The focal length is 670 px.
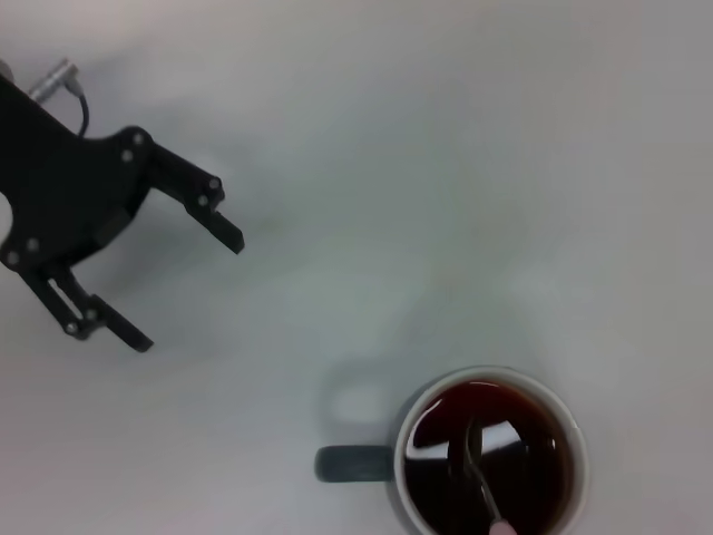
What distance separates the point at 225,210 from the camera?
1.353 ft

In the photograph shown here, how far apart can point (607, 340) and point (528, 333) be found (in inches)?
1.67

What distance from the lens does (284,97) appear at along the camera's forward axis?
43.4 centimetres

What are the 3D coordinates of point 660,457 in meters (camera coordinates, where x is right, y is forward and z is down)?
(0.154, 0.354, 0.098)

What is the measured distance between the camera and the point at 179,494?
364mm

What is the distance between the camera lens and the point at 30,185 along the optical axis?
32.1 cm

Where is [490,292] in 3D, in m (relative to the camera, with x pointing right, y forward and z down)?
(0.072, 0.386, 0.013)

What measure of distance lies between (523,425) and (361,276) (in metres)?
0.12

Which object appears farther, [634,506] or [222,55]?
[222,55]

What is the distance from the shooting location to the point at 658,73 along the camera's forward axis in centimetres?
42.0

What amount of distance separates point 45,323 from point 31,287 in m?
0.09

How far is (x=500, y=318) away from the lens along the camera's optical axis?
1.250 ft

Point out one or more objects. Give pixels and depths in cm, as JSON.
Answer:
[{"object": "liquid", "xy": [535, 474], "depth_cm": 32.6}]

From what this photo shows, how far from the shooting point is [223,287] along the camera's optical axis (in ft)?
1.30

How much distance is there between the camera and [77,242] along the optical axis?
312 mm

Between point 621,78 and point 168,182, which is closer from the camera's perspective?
point 168,182

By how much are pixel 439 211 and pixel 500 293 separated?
0.06 meters
